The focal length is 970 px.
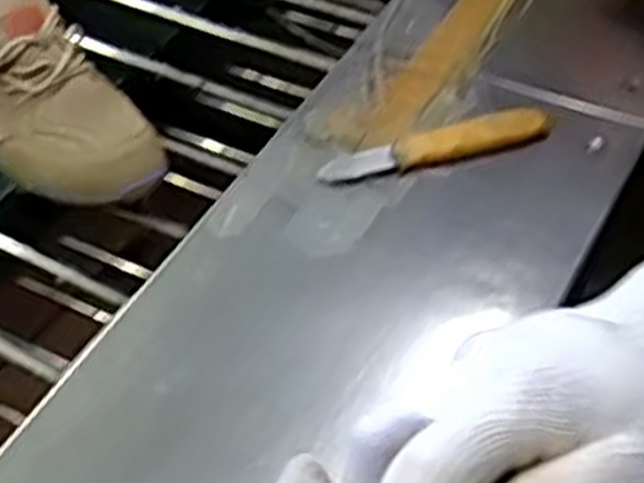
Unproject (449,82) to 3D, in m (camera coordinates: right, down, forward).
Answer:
(0.095, -0.119, 0.728)

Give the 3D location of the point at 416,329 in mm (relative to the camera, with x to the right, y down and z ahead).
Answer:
(56, 53, 584)

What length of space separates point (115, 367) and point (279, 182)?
0.180 meters

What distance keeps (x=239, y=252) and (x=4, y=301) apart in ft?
1.624

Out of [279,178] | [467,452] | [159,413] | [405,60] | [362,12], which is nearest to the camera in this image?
[467,452]

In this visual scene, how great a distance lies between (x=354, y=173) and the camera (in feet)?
2.194

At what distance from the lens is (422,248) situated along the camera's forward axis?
628mm

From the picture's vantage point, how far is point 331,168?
674mm

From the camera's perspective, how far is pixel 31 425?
1.731 ft

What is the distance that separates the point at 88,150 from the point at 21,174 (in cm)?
6.1

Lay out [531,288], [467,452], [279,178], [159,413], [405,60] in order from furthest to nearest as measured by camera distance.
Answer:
[405,60] → [279,178] → [531,288] → [159,413] → [467,452]

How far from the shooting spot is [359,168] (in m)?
0.671

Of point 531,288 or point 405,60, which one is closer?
point 531,288

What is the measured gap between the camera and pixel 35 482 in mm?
510

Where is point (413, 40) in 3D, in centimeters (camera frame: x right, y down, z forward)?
(7.3, -16.0, 77.8)

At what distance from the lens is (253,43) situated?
84.2 centimetres

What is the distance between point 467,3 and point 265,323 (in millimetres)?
366

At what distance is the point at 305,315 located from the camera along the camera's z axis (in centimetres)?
59.2

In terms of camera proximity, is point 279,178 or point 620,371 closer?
point 620,371

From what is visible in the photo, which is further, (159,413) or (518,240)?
(518,240)

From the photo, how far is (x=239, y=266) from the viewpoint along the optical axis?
24.08 inches

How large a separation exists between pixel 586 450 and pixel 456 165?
14.57 inches

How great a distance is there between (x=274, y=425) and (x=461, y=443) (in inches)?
9.38
